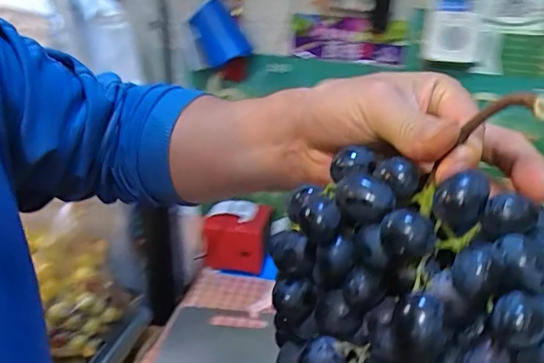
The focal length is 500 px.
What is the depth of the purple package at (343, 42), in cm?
92.7
